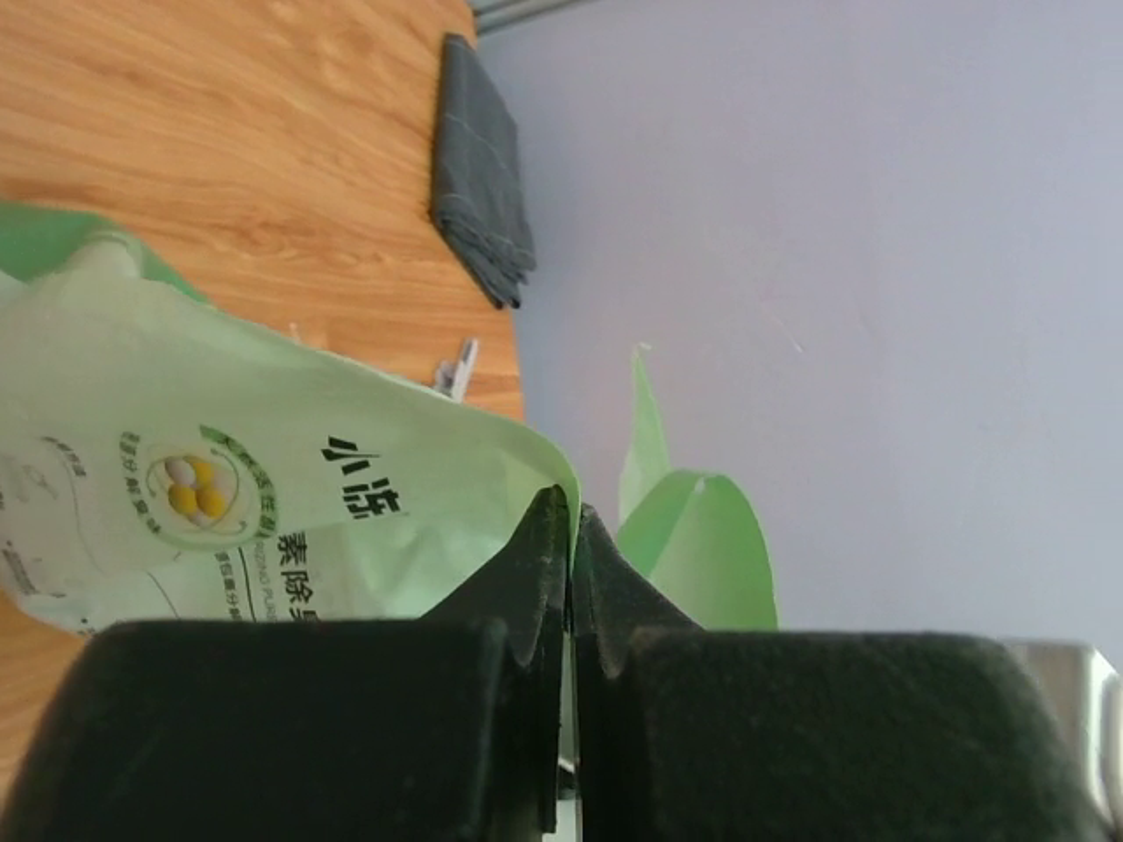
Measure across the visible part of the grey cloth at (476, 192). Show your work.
Physical size ≈ 28.8 cm
Edge pixels: (455, 36), (492, 302)
Apparent size = √((492 − 455)² + (302 − 36)²) = 269 px
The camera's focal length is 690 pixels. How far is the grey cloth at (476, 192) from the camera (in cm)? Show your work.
Distance from the camera = focal length × physical size / apparent size = 690 × 28.8 / 269 = 73.9 cm
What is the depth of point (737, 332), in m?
0.807
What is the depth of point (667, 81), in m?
0.811
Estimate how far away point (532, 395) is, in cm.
89.3
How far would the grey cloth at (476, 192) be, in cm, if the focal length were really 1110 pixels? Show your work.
Distance from the camera = focal length × physical size / apparent size = 1110 × 28.8 / 269 = 118.8 cm
